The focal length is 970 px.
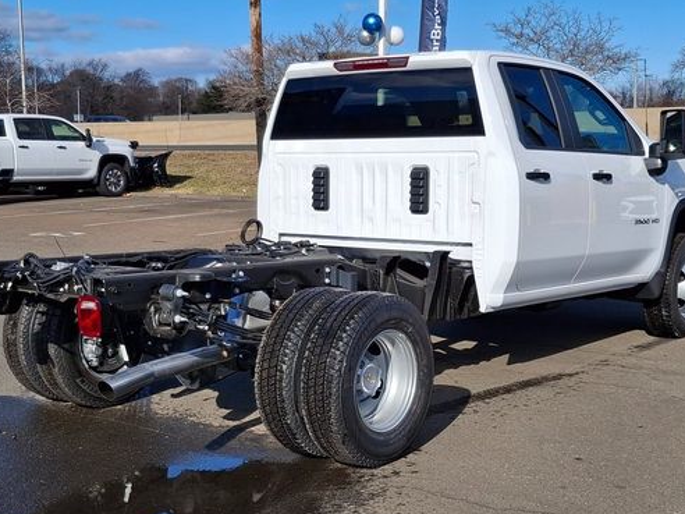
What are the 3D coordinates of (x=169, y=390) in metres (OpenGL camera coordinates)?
(-1.16, -0.90, -6.52)

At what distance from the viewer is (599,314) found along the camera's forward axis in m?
9.11

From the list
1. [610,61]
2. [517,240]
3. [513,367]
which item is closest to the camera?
[517,240]

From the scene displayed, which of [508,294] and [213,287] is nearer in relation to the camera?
[213,287]

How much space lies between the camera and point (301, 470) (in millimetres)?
4926

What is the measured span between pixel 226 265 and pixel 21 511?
157 cm

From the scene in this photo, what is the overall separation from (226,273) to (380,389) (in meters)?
1.02

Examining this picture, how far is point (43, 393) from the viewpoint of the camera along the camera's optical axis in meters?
5.80

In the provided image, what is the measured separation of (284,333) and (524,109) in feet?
7.79

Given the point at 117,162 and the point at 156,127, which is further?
the point at 156,127

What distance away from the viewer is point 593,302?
31.9 feet

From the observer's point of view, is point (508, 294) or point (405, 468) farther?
point (508, 294)

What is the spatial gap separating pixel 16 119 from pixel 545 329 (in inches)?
691

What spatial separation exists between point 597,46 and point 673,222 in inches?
695

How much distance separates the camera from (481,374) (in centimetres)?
689

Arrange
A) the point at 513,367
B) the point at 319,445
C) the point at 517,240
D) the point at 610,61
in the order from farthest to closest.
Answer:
the point at 610,61, the point at 513,367, the point at 517,240, the point at 319,445

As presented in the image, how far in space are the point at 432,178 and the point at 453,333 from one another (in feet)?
8.08

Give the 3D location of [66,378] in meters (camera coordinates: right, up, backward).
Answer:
(-1.62, -0.71, -5.69)

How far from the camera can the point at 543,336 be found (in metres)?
8.12

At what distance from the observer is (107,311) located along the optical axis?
4587mm

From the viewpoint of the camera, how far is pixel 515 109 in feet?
19.6

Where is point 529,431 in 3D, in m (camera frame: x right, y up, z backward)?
(1.06, -0.99, -5.54)

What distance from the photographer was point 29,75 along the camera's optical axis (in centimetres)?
4896
